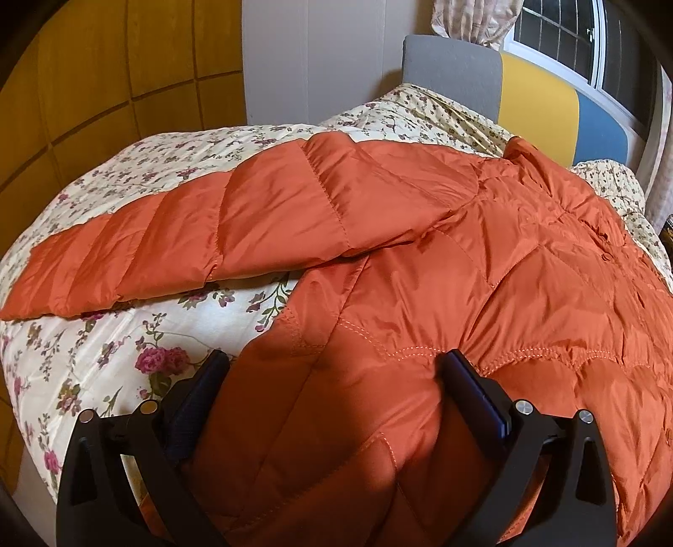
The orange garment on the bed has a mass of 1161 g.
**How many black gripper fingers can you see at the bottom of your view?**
Two

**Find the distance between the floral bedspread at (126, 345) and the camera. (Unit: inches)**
4.4 in.

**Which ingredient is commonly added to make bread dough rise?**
Yeast

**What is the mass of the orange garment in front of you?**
1161 g

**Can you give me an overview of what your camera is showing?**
An orange quilted jacket is spread out on a bed with white, flower-patterned bedding, one sleeve stretching to the left. Behind it are a headboard with grey, yellow and blue sections, a window with curtains, and a brown panelled surface on the left. Two black gripper fingers reach in from the bottom of the view.

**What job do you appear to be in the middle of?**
Handling or folding a jacket

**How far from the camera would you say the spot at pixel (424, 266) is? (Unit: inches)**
4.6 in.

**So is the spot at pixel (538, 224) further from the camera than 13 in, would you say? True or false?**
False.

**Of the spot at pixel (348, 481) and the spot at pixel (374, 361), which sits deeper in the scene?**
The spot at pixel (374, 361).

